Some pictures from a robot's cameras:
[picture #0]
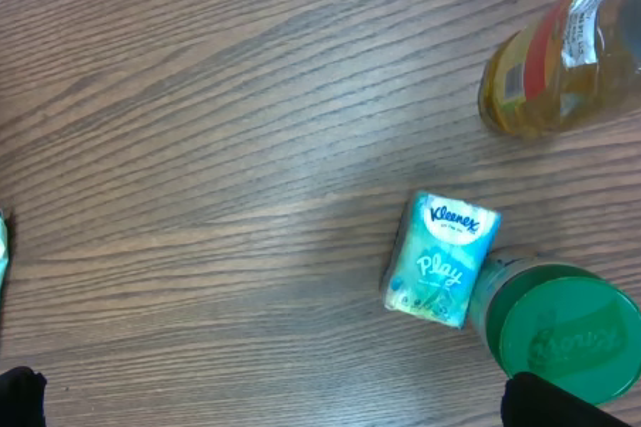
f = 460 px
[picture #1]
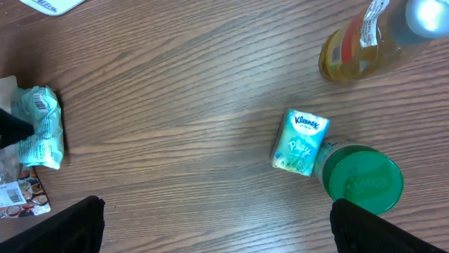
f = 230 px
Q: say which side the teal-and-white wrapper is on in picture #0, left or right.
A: Right.
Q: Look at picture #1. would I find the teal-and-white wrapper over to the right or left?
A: Left.
